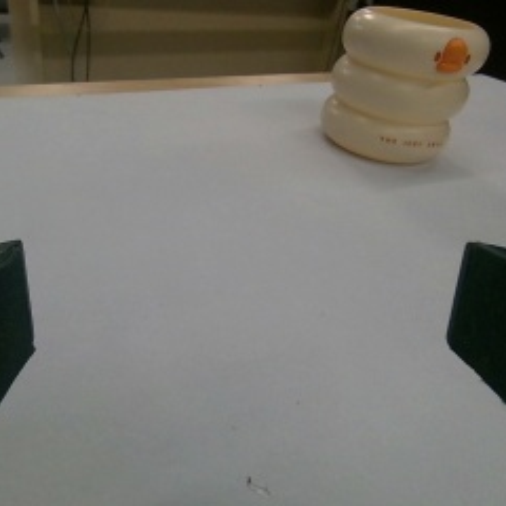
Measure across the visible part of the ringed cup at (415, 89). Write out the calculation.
Real span ≈ 9.6 cm
Edges: (335, 69), (463, 101)
Span in pixels = √((463 - 335)² + (101 - 69)²) = 132 px
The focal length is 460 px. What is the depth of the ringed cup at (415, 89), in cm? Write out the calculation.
Depth = focal length × real span / span in pixels = 460 × 9.6 / 132 = 33.5 cm
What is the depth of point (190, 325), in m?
0.19
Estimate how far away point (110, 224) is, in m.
0.25
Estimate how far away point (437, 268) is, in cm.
24.8
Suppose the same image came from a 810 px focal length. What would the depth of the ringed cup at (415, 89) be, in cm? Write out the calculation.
Depth = focal length × real span / span in pixels = 810 × 9.6 / 132 = 58.9 cm
